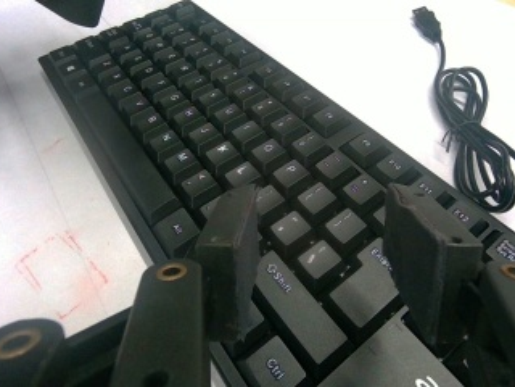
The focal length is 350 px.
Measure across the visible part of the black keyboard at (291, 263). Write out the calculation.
Real size ≈ 12.7 cm
Edge pixels: (217, 366), (382, 138)
Apparent size = sqrt((382 - 217)^2 + (366 - 138)^2) = 281 px
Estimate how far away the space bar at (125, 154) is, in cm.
17.5
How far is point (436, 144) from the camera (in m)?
0.209
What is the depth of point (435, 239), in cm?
7.2
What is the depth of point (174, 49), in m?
0.248
